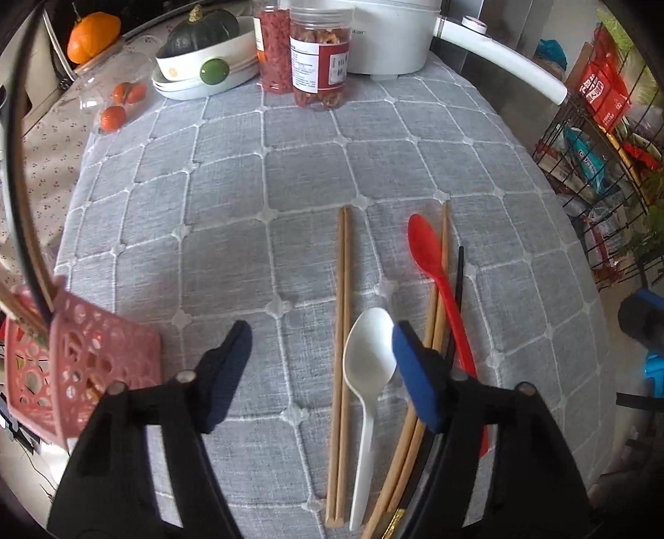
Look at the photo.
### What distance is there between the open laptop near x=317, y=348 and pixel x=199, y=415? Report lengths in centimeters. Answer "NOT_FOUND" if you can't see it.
NOT_FOUND

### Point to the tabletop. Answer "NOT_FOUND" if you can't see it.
x=232, y=174

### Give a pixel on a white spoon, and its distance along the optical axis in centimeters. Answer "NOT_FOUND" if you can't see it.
x=367, y=356, 14.1 cm

